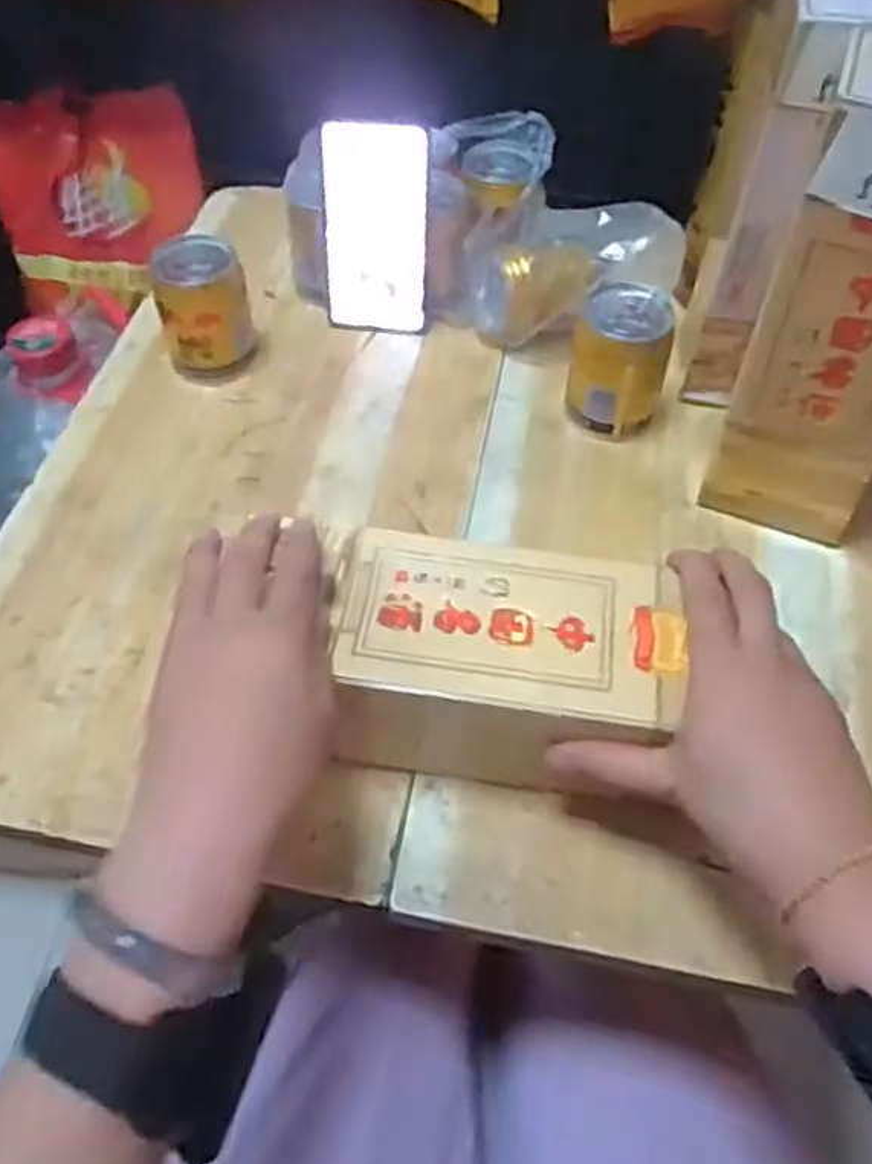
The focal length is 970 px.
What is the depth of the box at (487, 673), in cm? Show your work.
Edges: (332, 659), (685, 659)
Real span across the line of sight ≈ 18.4 cm
Span in the image = 685 − 332 = 353 px
Distance = focal length × real span ÷ span in the image = 970 × 18.4 ÷ 353 = 50.6 cm
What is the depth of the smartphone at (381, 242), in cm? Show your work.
Edges: (374, 121), (374, 333)
Real span across the line of sight ≈ 15.5 cm
Span in the image = 333 − 121 = 212 px
Distance = focal length × real span ÷ span in the image = 970 × 15.5 ÷ 212 = 70.9 cm
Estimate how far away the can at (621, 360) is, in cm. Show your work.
Edges: (634, 283), (603, 436)
Real span across the line of sight ≈ 10.6 cm
Span in the image = √((634 − 603)² + (436 − 283)²) = 156 px
Distance = focal length × real span ÷ span in the image = 970 × 10.6 ÷ 156 = 65.9 cm
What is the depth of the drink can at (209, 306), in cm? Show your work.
Edges: (186, 232), (218, 380)
Real span across the line of sight ≈ 10.9 cm
Span in the image = √((218 − 186)² + (380 − 232)²) = 151 px
Distance = focal length × real span ÷ span in the image = 970 × 10.9 ÷ 151 = 70.0 cm
